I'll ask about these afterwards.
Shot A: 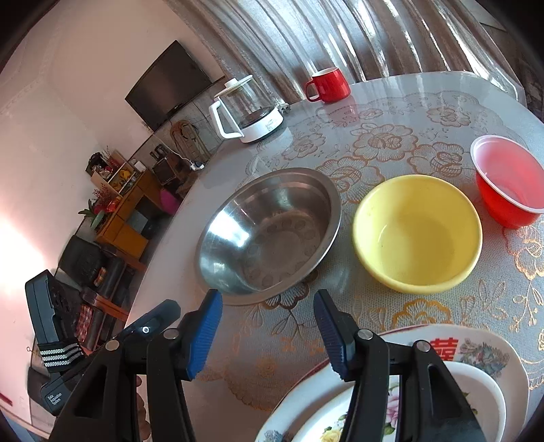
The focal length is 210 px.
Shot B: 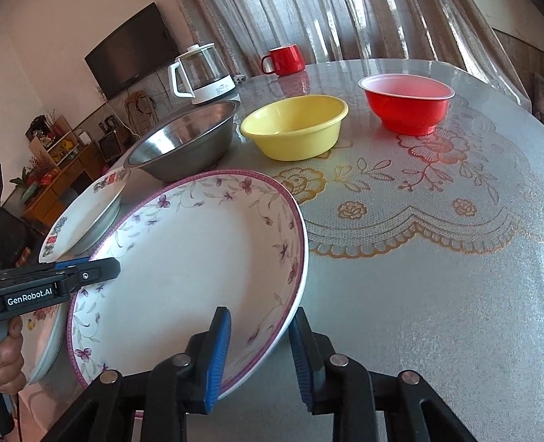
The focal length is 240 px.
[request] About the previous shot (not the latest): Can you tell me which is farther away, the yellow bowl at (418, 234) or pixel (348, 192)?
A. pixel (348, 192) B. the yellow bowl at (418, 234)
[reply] A
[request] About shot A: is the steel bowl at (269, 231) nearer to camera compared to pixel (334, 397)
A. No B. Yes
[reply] A
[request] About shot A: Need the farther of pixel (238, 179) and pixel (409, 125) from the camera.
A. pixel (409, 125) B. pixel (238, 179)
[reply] B
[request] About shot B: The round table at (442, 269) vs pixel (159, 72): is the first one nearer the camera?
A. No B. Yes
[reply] B
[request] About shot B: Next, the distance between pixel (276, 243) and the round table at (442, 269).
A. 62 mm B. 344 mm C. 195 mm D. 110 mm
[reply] D
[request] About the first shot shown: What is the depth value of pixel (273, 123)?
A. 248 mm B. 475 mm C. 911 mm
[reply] B
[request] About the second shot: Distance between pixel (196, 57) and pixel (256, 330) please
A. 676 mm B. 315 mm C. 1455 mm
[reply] A
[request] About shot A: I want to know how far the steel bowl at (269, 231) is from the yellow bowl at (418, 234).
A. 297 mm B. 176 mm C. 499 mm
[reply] B
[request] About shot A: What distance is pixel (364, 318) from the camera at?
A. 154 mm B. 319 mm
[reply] A
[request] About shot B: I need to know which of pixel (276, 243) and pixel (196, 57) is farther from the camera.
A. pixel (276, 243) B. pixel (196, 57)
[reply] B
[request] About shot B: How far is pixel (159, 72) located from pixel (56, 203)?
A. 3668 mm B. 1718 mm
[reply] B
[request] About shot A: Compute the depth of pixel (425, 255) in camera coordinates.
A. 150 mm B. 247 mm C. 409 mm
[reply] A
